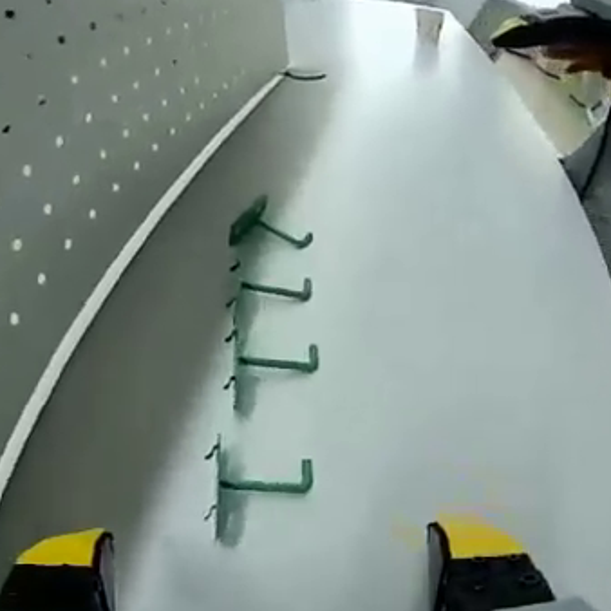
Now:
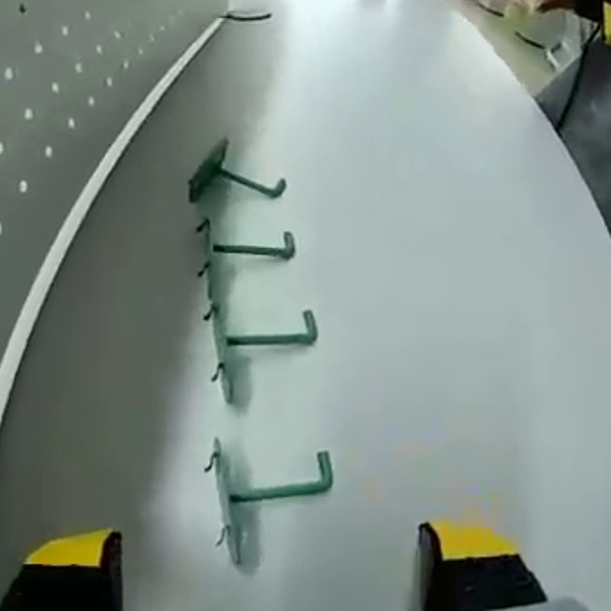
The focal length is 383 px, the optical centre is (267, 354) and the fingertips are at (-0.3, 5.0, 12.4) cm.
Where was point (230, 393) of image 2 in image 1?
[237, 402]
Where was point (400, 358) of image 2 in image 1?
[390, 390]
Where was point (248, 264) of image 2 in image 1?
[270, 302]
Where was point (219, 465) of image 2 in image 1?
[218, 456]
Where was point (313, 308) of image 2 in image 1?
[319, 343]
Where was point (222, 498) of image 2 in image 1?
[215, 482]
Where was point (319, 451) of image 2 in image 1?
[303, 458]
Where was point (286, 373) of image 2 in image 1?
[288, 392]
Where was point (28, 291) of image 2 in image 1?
[71, 322]
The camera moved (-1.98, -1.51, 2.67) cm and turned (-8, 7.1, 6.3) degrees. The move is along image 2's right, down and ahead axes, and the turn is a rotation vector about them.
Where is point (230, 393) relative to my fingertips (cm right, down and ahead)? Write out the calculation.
Same point in image 1: (237, 402)
Lens distortion: small
With the camera's turn undone = (237, 402) rotated by (8, -7.1, -6.3) degrees = (192, 354)
Disparity in y = 354 - 393 = -39 px
Pixels from centre = 354 - 354 = 0 px
Depth = (focal length * move down - pixels from centre * move ahead) / disparity = (383 * (-1.51) - 0 * 2.67) / (-39) = (-578.33 - 0) / (-39) = -578.33 / (-39) = 14.8 cm
Right of the camera = (x - centre x) * depth / focal length = (230 - 267) * 14.8 / 383 = -1.4 cm
Down from the camera = (y - centre y) * depth / focal length = (393 - 354) * 14.8 / 383 = 1.5 cm
From the fingertips = (right, down, depth) - fingertips = (-1.4, 1.5, 14.8) - (-0.3, 5.0, 12.4) = (-1.1, -3.5, 2.4) cm
Between the fingers? no
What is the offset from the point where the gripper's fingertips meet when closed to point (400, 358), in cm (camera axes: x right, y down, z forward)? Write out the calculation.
Same point in image 1: (390, 390)
Lens distortion: small
With the camera's turn undone = (390, 390) rotated by (8, -7.1, -6.3) degrees = (340, 325)
Disparity in x = 340 - 400 = -60 px
Pixels from centre = 340 - 267 = 73 px
Depth = (focal length * move right - pixels from centre * move ahead) / disparity = (383 * (-1.98) - 73 * 2.67) / (-60) = (-758.34 - 194.91) / (-60) = -953.25 / (-60) = 15.9 cm
Right of the camera: about 5.7 cm
Down from the camera: about 0.2 cm
From the fingertips = (right, down, depth) - fingertips = (5.7, 0.2, 15.9) - (-0.3, 5.0, 12.4) = (6.0, -4.8, 3.5) cm
Between the fingers? no
